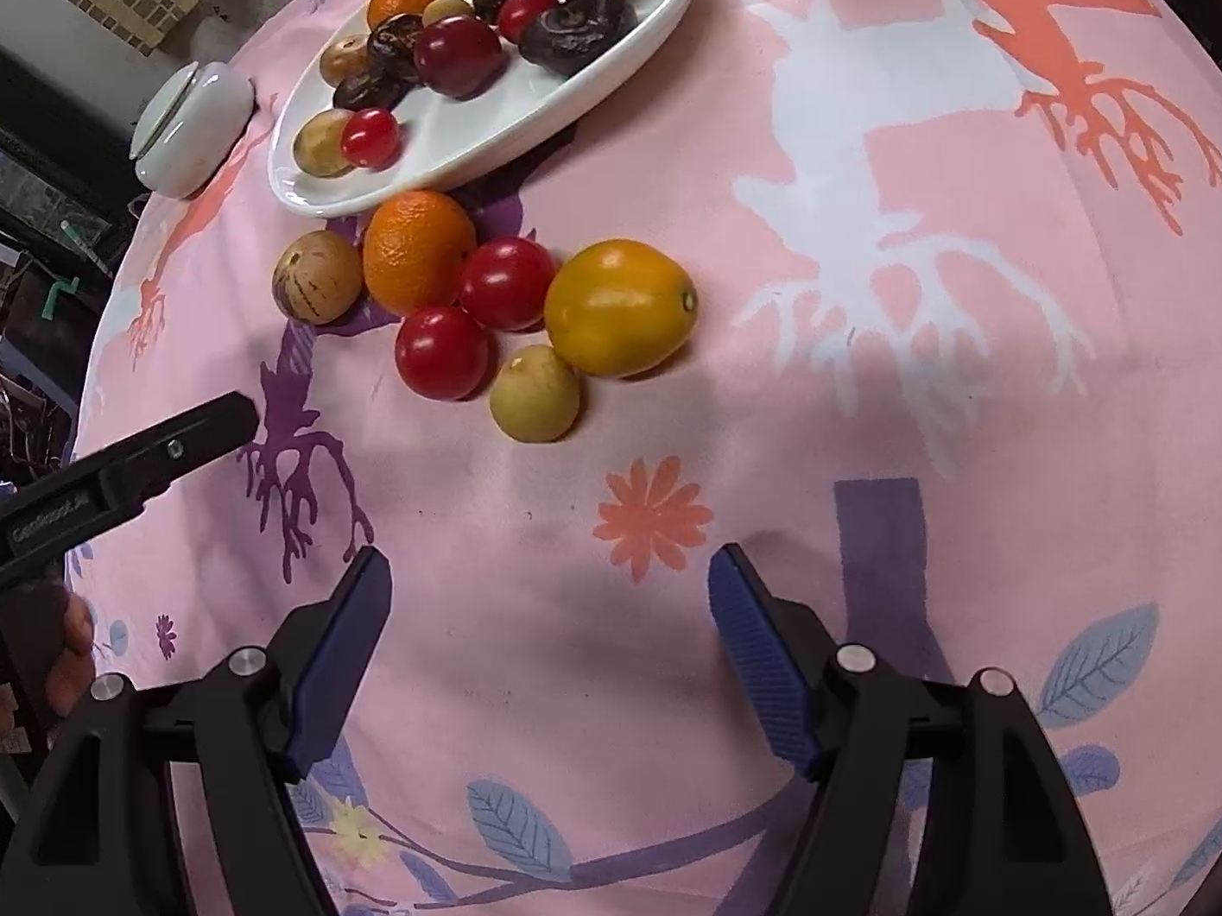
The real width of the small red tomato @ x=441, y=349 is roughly 31 mm.
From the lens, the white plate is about 161 mm away.
